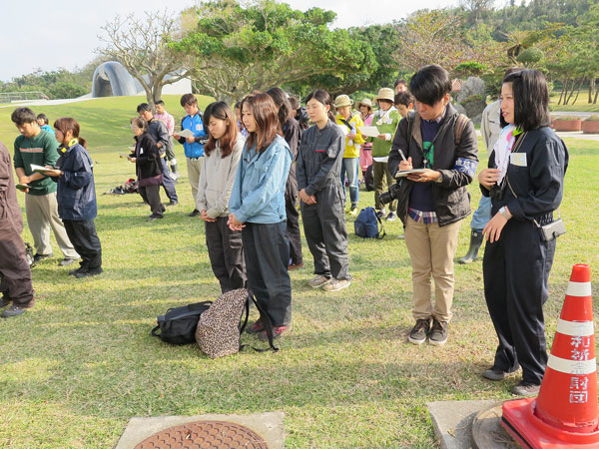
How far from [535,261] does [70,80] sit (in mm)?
90262

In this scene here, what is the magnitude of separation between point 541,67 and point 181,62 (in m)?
23.1

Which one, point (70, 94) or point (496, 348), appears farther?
point (70, 94)

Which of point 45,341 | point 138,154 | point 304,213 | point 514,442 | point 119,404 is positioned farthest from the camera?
point 138,154

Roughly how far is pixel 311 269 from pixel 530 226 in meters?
2.82

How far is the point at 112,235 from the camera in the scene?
6.61 meters

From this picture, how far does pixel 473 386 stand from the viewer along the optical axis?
274cm

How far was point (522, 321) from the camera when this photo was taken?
8.23ft

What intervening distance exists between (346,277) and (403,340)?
1186mm

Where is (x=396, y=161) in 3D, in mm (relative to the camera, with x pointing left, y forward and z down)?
(-706, 3168, -460)

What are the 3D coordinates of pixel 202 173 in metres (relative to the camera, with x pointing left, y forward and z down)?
(0.86, 3.85, -0.45)

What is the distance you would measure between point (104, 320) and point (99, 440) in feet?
5.35

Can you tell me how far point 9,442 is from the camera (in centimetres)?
242

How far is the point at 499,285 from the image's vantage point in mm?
2686

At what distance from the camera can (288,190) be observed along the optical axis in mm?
4891

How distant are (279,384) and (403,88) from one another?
16.5 ft

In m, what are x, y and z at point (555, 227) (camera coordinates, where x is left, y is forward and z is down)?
(-1.43, 2.44, 0.02)

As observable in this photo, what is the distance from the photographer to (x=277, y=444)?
2.33 meters

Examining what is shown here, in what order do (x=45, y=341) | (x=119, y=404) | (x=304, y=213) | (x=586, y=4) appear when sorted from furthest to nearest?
(x=586, y=4)
(x=304, y=213)
(x=45, y=341)
(x=119, y=404)

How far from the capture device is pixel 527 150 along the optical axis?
238 centimetres

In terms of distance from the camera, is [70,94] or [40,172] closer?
[40,172]

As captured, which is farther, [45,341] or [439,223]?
[45,341]

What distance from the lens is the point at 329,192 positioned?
418cm
